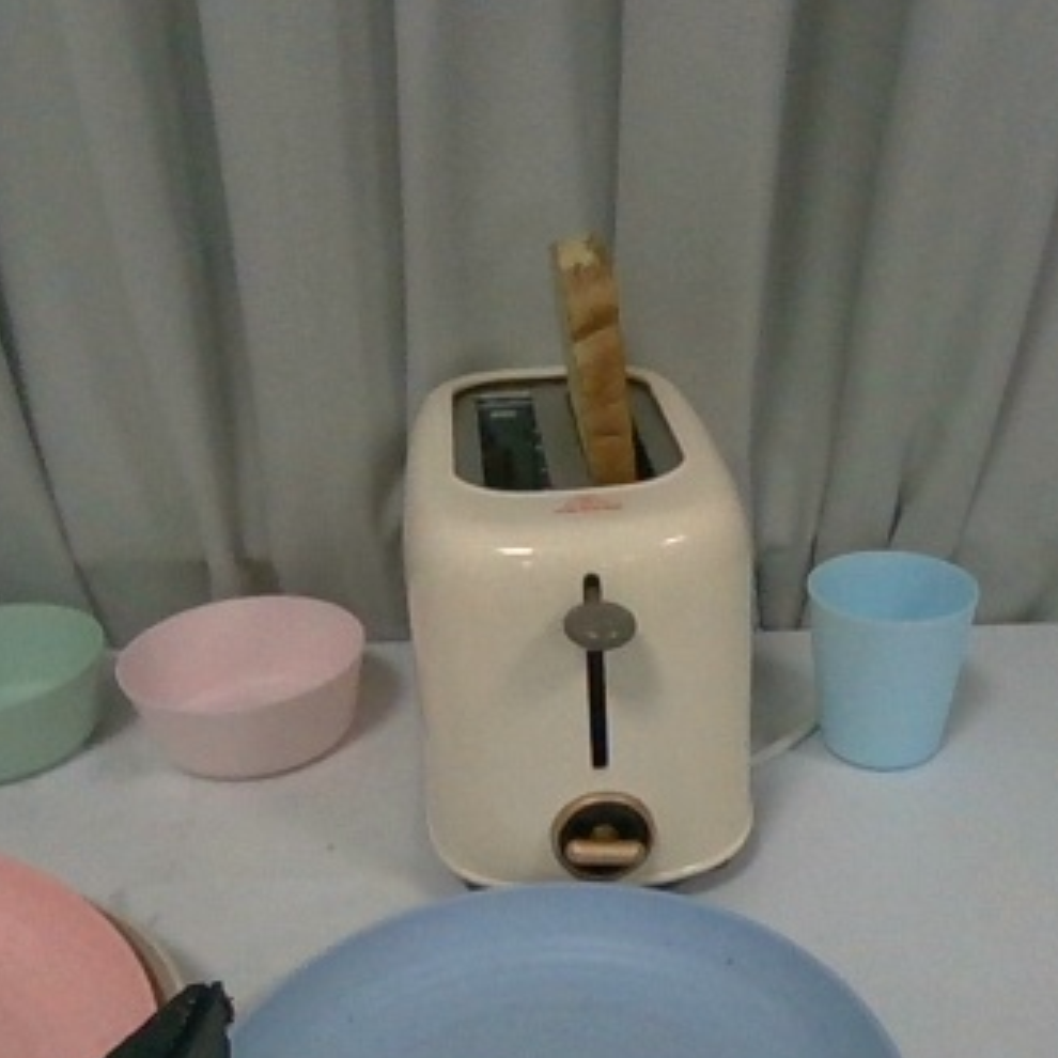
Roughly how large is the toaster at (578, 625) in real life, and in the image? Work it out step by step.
Physical span ≈ 17.6 cm
Endpoints: (578, 440), (578, 876)
Apparent span = 876 − 440 = 436 px
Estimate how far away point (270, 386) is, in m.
0.621
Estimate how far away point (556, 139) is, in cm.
56.9
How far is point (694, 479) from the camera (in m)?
0.472
